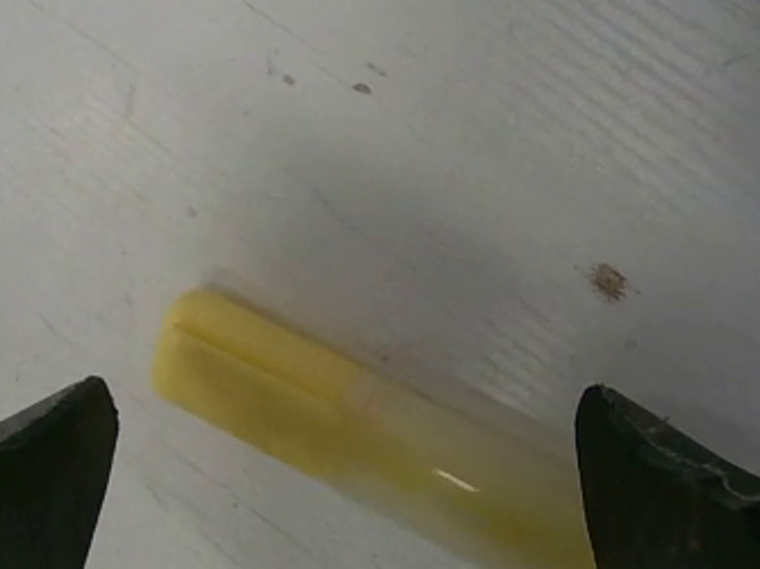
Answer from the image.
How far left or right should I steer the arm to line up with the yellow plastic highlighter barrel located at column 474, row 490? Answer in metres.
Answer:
0.023m right
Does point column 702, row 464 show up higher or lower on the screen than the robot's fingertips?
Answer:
lower
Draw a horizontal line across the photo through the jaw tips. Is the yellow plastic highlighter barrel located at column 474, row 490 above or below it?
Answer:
below
